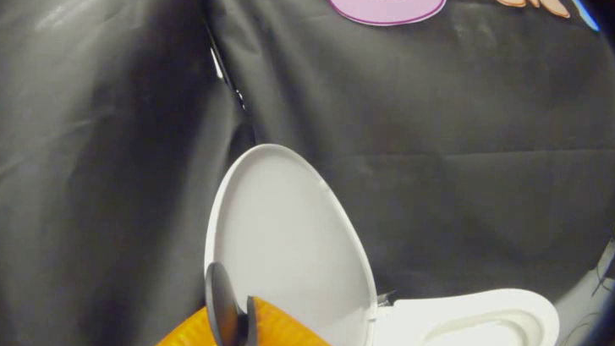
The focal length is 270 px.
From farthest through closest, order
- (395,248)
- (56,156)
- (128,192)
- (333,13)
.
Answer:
(395,248) > (333,13) > (128,192) > (56,156)

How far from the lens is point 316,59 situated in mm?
448

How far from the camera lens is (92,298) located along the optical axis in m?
0.193

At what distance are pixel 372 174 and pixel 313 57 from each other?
26.3 cm

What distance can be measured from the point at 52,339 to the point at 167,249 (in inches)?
8.28

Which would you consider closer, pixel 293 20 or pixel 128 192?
pixel 128 192

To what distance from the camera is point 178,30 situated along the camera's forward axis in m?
0.355

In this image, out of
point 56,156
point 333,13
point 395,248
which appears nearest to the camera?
point 56,156

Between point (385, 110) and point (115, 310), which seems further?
point (385, 110)

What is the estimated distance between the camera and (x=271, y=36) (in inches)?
17.47

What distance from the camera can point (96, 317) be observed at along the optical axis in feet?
0.611

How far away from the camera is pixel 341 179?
518 millimetres

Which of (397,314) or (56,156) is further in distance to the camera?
(397,314)

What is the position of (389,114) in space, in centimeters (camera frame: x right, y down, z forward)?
(14.8, -11.5, 45.5)

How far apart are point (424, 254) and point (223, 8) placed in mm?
701

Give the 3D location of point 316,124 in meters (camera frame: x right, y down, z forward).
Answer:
(0.019, -0.099, 0.488)

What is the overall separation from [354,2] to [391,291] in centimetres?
68.3

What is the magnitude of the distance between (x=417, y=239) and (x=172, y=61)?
578 mm

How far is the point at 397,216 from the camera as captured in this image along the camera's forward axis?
0.512 meters

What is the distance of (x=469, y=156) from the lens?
435 millimetres

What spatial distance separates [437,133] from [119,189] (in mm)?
495

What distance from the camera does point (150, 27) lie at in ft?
1.001

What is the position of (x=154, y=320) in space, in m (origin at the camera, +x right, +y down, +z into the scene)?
(-0.175, 0.211, 0.248)
